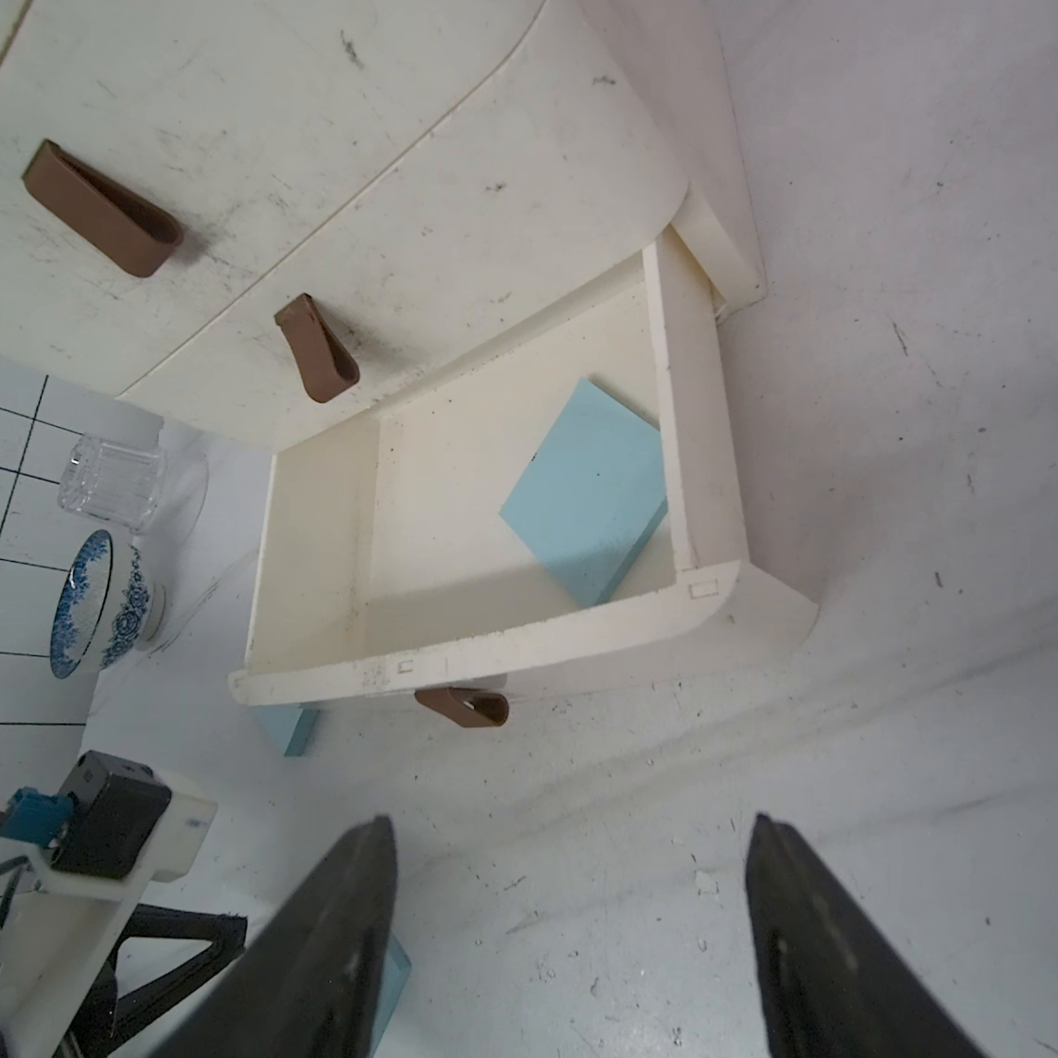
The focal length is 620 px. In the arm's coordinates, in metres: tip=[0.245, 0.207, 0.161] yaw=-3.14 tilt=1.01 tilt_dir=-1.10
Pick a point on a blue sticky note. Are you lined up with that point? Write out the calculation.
Blue sticky note: at (583, 509)
Going straight down, the gripper lands at: (831, 818)
Offset right in the picture ≈ -0.086 m
Offset up in the picture ≈ 0.117 m
Picture right, in the arm's axes = (cos(yaw), sin(yaw)) = (cos(-3.14), sin(-3.14)) = (-1.000, -0.002)
Picture up, in the arm's axes = (-sin(yaw), cos(yaw)) = (0.002, -1.000)
Move = offset right × picture right + offset up × picture up = -0.086 × (-1.000, -0.002) + 0.117 × (0.002, -1.000) = (0.086, -0.117) m
Goal = tip + move = (0.245, 0.207) + (0.086, -0.117) = (0.331, 0.090) m
Length of the move = √(0.086² + (-0.117)²) = 0.145 m
Lined up (within 0.02 m)? 0.145 ≥ 0.02, so no
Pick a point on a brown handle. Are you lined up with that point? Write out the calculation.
Brown handle: at (133, 232)
Going straight down, the gripper lands at: (831, 818)
Offset right in the picture ≈ -0.126 m
Offset up in the picture ≈ 0.150 m
Picture right, in the arm's axes = (cos(yaw), sin(yaw)) = (cos(-3.14), sin(-3.14)) = (-1.000, -0.002)
Picture up, in the arm's axes = (-sin(yaw), cos(yaw)) = (0.002, -1.000)
Move = offset right × picture right + offset up × picture up = -0.126 × (-1.000, -0.002) + 0.150 × (0.002, -1.000) = (0.126, -0.150) m
Goal = tip + move = (0.245, 0.207) + (0.126, -0.150) = (0.371, 0.057) m
Length of the move = √(0.126² + (-0.150)²) = 0.196 m
Lined up (within 0.02 m)? 0.196 ≥ 0.02, so no
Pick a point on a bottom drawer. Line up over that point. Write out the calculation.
Bottom drawer: at (404, 598)
Going straight down, the gripper lands at: (831, 818)
Offset right in the picture ≈ -0.211 m
Offset up in the picture ≈ 0.097 m
Picture right, in the arm's axes = (cos(yaw), sin(yaw)) = (cos(-3.14), sin(-3.14)) = (-1.000, -0.002)
Picture up, in the arm's axes = (-sin(yaw), cos(yaw)) = (0.002, -1.000)
Move = offset right × picture right + offset up × picture up = -0.211 × (-1.000, -0.002) + 0.097 × (0.002, -1.000) = (0.211, -0.097) m
Goal = tip + move = (0.245, 0.207) + (0.211, -0.097) = (0.456, 0.110) m
Length of the move = √(0.211² + (-0.097)²) = 0.232 m
Lined up before the move (within 0.02 m)? 0.232 ≥ 0.02, so no
